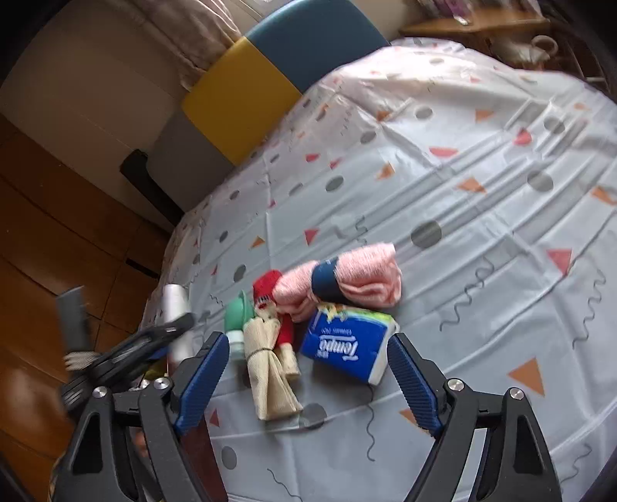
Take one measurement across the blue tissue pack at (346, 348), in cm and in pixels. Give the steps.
True size ≈ 5.1 cm
Edge pixels: (339, 370), (360, 308)
Size in pixels = √((360 − 339)² + (370 − 308)²) = 65 px
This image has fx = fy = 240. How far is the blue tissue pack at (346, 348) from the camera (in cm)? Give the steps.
Distance from the camera = focal length × true size / size in pixels = 240 × 5.1 / 65 = 18.8 cm
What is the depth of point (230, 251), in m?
0.430
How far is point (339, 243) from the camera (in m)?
0.262
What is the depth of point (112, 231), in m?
1.057
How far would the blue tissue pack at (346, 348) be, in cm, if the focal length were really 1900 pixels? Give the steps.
Distance from the camera = focal length × true size / size in pixels = 1900 × 5.1 / 65 = 149.1 cm
